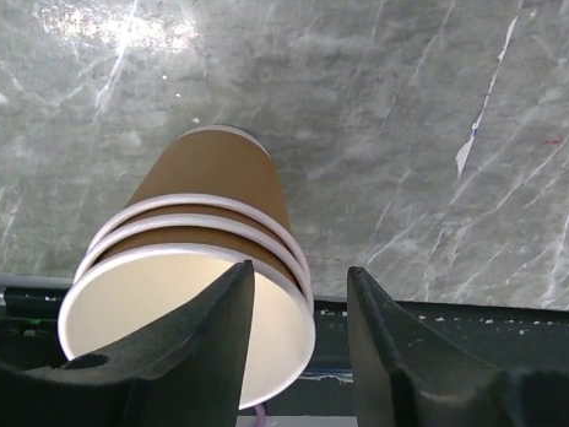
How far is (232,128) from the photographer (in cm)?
25.4

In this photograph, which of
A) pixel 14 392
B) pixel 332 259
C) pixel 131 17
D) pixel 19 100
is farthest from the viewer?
pixel 332 259

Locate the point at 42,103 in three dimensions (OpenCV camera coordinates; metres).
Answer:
(-0.120, -0.054, 0.246)

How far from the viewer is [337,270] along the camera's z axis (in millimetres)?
312

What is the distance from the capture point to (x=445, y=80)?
24.1cm

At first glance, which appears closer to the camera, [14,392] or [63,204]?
[14,392]

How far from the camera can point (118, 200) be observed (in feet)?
0.92

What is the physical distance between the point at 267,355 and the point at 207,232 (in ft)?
0.19

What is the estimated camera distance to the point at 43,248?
29.8 centimetres

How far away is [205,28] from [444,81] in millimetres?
121

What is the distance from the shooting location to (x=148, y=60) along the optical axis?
234 mm

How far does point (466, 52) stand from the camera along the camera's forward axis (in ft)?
0.76

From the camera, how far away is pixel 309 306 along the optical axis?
169 mm

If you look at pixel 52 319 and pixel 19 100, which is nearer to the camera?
pixel 19 100

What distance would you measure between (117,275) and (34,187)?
138 millimetres

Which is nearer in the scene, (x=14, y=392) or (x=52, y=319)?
(x=14, y=392)

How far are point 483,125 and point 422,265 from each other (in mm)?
101

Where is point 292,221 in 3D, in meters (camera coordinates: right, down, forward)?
(0.005, 0.005, 0.289)

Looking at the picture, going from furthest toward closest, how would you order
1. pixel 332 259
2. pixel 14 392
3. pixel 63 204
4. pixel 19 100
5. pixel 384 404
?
1. pixel 332 259
2. pixel 63 204
3. pixel 19 100
4. pixel 384 404
5. pixel 14 392

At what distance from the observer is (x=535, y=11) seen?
8.74 inches

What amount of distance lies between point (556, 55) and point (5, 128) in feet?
0.93

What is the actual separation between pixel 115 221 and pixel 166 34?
103 mm

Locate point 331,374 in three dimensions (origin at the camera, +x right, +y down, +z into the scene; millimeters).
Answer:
(36, 123, 364)
